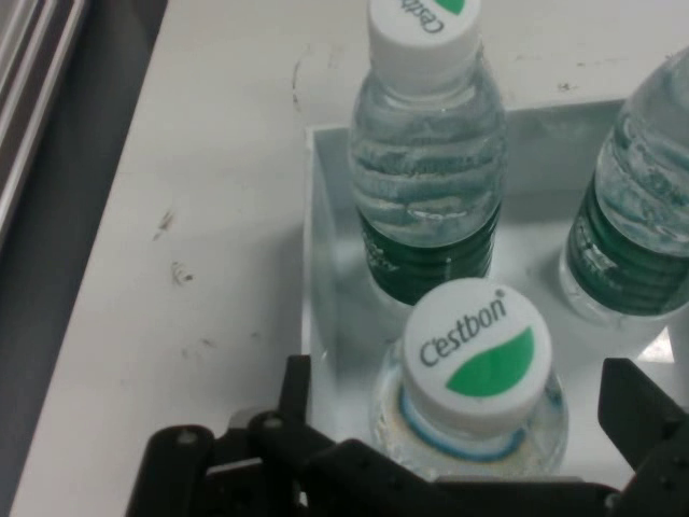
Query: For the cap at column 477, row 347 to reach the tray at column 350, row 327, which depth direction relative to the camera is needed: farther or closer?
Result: farther
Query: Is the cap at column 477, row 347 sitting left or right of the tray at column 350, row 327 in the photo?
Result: right
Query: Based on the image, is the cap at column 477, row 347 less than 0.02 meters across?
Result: no
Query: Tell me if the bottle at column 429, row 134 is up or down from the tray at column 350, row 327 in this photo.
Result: up
